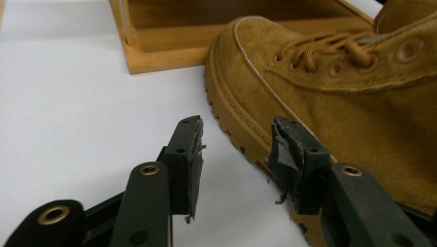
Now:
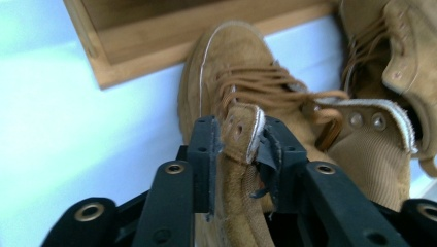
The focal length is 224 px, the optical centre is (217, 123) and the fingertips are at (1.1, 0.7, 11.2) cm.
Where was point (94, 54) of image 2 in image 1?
[130, 42]
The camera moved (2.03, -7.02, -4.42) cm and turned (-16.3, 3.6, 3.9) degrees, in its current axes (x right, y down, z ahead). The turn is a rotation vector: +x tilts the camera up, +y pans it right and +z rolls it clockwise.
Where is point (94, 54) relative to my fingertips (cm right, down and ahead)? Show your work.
In image 1: (130, 42)
Lens distortion: small
Corrected for the turn = (130, 42) rotated by (16.3, -3.6, -3.9) degrees = (88, -37)
Disparity in y = -37 − 54 = -91 px
Pixels from centre = -37 − 123 = -160 px
Depth = (focal length × move down − pixels from centre × move ahead) / disparity = (224 × (-7.02) − (-160) × (-4.42)) / (-91) = (-1572.48 − 707.2) / (-91) = -2279.68 / (-91) = 25.1 cm
Right of the camera = (x − centre x) × depth / focal length = (94 − 217) × 25.1 / 224 = -13.8 cm
Down from the camera = (y − centre y) × depth / focal length = (54 − 123) × 25.1 / 224 = -7.7 cm
From the fingertips = (right, down, depth) − fingertips = (-13.8, -7.7, 25.1) − (1.1, 0.7, 11.2) = (-14.9, -8.4, 13.9) cm
Between the fingers? no
